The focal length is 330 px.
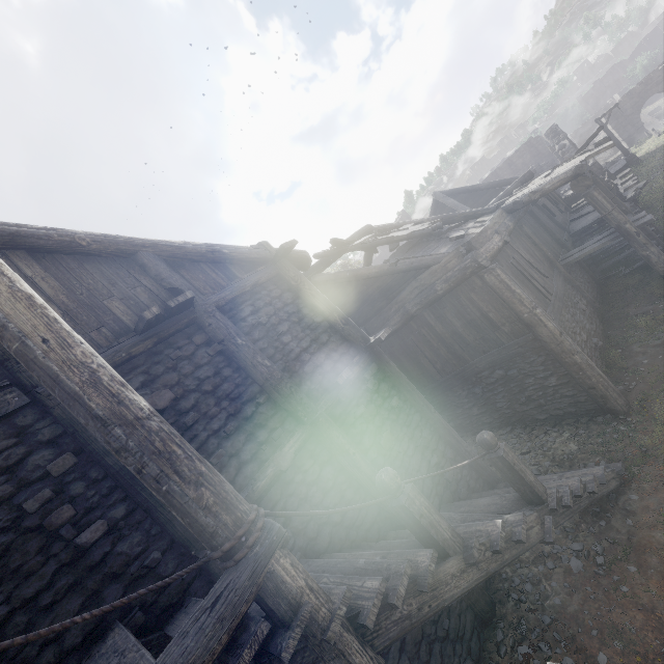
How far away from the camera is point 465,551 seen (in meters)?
3.70

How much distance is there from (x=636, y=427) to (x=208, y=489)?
904 centimetres

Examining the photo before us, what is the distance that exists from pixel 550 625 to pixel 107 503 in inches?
272

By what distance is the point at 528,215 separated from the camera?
43.9ft

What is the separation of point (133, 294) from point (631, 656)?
9.04 m

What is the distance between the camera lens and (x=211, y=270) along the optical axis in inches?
263

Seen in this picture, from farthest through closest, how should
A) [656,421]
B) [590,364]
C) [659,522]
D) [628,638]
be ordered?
[590,364], [656,421], [659,522], [628,638]

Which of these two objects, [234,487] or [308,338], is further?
[308,338]

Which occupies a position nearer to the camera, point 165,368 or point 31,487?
point 31,487

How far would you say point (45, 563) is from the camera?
353 cm

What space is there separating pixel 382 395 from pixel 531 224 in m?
10.4

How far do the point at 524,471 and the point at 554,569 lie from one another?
2.57m

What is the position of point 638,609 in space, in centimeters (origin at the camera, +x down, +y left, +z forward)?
(408, -451, 488)

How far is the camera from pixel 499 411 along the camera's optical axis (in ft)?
32.3

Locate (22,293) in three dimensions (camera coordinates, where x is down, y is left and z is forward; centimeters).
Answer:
(-32, 252, 270)

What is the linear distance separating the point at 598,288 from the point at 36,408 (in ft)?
55.6

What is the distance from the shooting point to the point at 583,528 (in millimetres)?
6262

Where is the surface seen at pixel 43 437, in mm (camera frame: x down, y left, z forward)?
(1280, 3512, 4035)

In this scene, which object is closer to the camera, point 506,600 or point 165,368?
point 165,368

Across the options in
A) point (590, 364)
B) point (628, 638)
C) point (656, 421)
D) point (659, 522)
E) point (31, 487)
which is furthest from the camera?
point (590, 364)

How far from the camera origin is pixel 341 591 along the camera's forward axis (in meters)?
2.80

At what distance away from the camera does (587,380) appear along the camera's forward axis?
314 inches

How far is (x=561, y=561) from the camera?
237 inches
